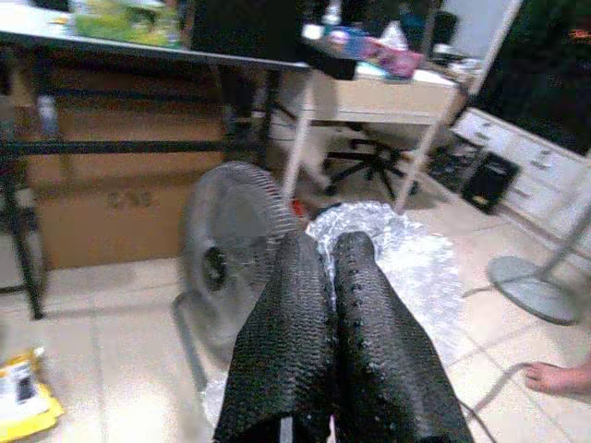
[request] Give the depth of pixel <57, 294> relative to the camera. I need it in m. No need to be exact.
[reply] 1.02
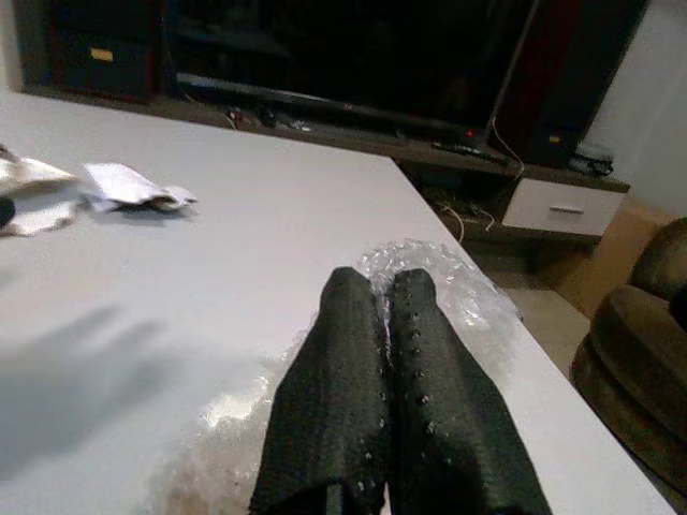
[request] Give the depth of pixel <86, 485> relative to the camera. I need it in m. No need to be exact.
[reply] 0.19
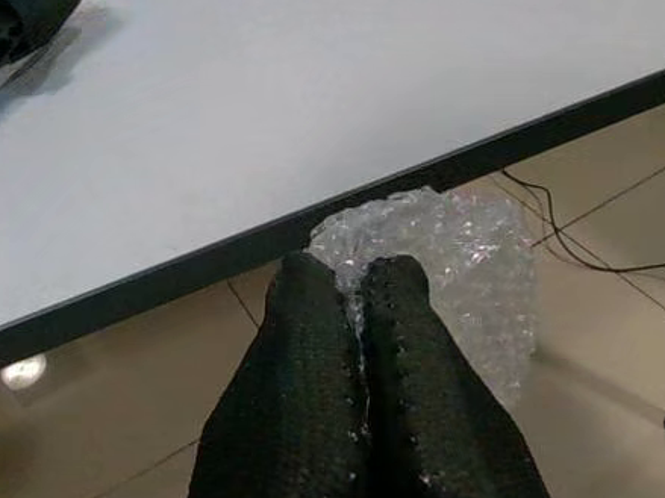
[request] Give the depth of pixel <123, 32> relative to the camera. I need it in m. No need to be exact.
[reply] 0.26
